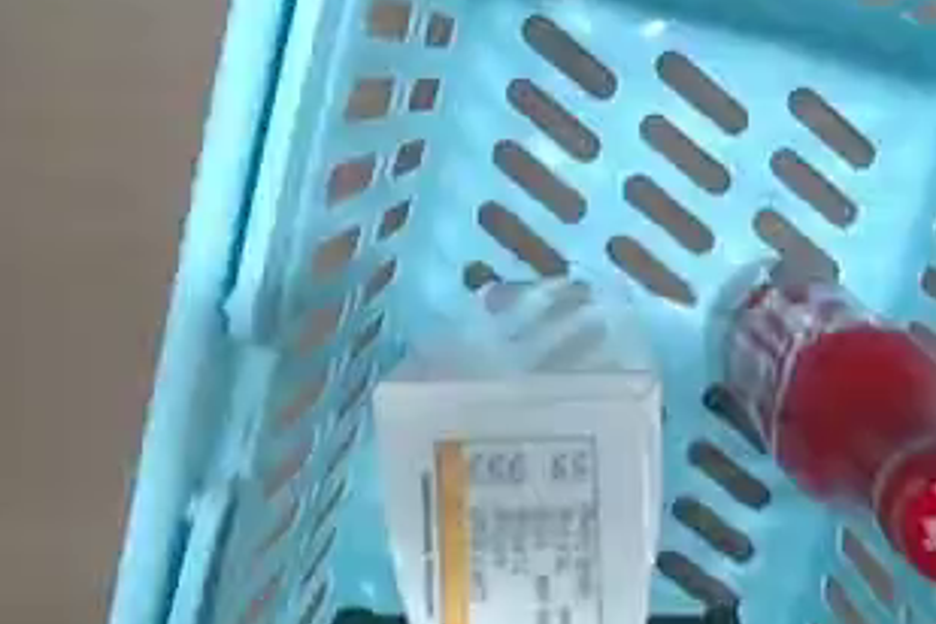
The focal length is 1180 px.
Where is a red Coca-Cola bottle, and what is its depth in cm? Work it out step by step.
Pixel: (840, 392)
Edges: (807, 488), (934, 362)
Size in the image = √((934 - 807)² + (488 - 362)²) = 179 px
Real size ≈ 4.5 cm
Depth = focal length · real size / size in the image = 1180 · 4.5 / 179 = 29.7 cm
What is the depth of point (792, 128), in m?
0.408
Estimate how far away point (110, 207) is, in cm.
40.0
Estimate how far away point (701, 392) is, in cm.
42.4
